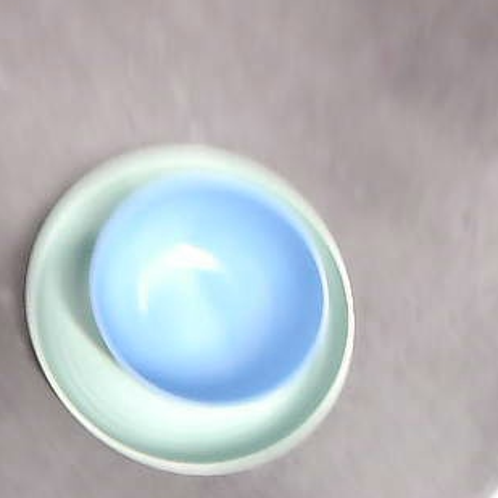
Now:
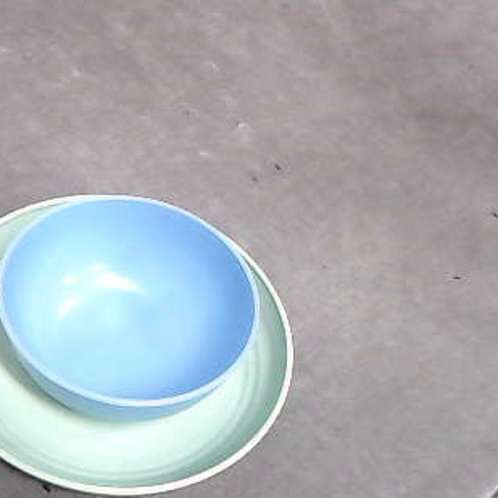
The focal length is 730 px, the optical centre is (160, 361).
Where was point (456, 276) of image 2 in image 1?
[418, 314]
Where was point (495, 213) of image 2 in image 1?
[466, 223]
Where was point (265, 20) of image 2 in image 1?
out of view
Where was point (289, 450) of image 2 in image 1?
out of view
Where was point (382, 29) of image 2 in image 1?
out of view
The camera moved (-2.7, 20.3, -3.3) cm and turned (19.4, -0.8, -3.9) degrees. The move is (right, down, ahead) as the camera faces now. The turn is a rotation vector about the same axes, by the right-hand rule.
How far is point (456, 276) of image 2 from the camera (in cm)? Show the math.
Match in image 1: (418, 314)
Lens distortion: small
With the camera's turn undone = (418, 314) rotated by (-19.4, 0.8, 3.9) degrees = (434, 586)
Parallax in y = 586 − 276 = 310 px
Pixels from centre = 586 − 361 = 225 px
Depth = (focal length × move down − pixels from centre × move ahead) / parallax = (730 × 20.3 − 225 × (-3.3)) / 310 = (14819 − (-742.5)) / 310 = 15561.5 / 310 = 50.2 cm
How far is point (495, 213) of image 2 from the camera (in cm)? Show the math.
Match in image 1: (466, 223)
Lens distortion: small
With the camera's turn undone = (466, 223) rotated by (-19.4, 0.8, 3.9) degrees = (478, 494)
Parallax in y = 494 − 213 = 281 px
Pixels from centre = 494 − 361 = 133 px
Depth = (focal length × move down − pixels from centre × move ahead) / parallax = (730 × 20.3 − 133 × (-3.3)) / 281 = (14819 − (-438.9)) / 281 = 15257.9 / 281 = 54.3 cm
